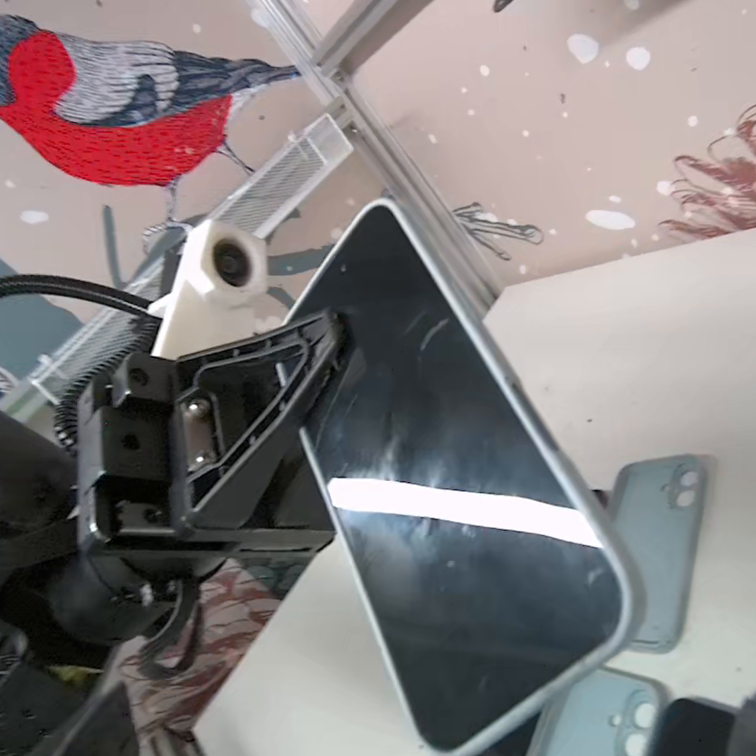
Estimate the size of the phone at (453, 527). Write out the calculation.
Physical size: about 14.8 cm
Endpoints: (306, 286), (555, 694)
Apparent size = sqrt((555 - 306)^2 + (694 - 286)^2) = 478 px
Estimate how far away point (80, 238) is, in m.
0.712
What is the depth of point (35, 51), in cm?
69.1
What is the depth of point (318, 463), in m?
0.202
